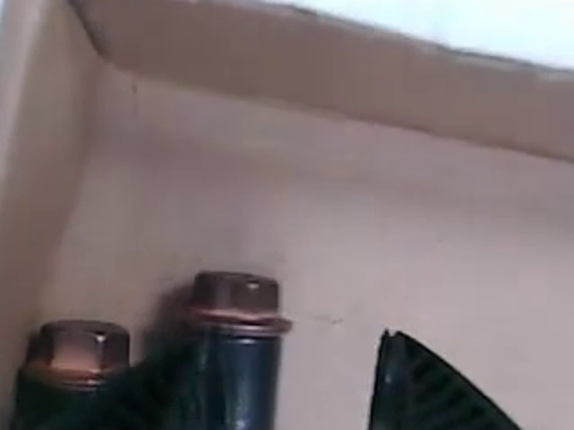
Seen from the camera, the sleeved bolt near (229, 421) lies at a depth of 127 mm.
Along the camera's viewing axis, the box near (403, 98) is 138 mm out.
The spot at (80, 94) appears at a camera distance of 136 mm.
